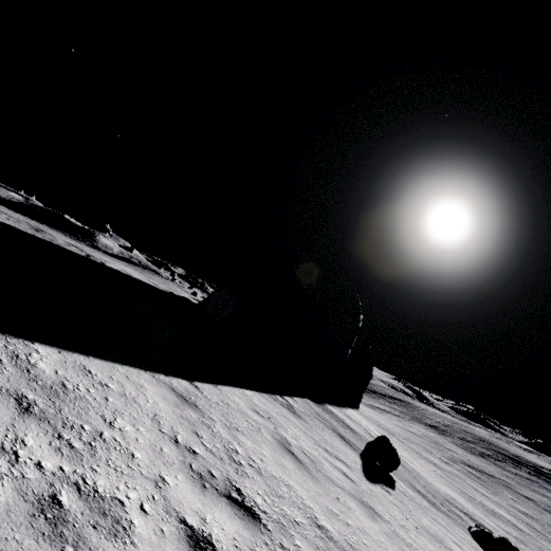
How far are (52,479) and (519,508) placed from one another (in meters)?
38.2

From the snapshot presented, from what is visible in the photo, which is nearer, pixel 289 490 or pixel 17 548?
pixel 17 548

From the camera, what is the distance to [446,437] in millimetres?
52129

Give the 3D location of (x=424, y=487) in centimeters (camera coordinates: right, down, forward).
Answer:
(674, 967, 1505)

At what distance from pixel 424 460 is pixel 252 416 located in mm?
23862

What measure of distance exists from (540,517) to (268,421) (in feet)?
115

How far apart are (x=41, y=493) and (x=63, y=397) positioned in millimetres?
1306

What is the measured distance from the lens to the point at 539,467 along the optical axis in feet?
173

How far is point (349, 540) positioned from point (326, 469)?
98.0 inches

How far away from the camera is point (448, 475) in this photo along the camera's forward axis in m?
24.8

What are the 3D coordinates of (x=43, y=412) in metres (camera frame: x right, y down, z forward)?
(-2.03, 1.22, 2.89)

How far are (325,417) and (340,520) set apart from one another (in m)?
8.72

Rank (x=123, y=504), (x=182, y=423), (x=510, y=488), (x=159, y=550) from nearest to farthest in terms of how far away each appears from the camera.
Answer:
(x=159, y=550) < (x=123, y=504) < (x=182, y=423) < (x=510, y=488)

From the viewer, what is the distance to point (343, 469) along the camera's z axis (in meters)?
7.89

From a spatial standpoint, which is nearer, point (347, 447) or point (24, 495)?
point (24, 495)

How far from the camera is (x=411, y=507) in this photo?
29.3 ft

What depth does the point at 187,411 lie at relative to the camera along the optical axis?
16.6 ft

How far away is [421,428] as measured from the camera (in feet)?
169

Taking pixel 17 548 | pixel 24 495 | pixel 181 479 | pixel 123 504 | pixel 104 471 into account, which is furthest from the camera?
pixel 181 479

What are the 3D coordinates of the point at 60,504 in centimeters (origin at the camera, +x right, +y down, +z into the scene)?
(-142, 153, 216)

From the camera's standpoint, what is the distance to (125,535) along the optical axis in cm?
228

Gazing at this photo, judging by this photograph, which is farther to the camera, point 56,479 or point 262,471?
point 262,471

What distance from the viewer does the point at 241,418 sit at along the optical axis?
6525 millimetres
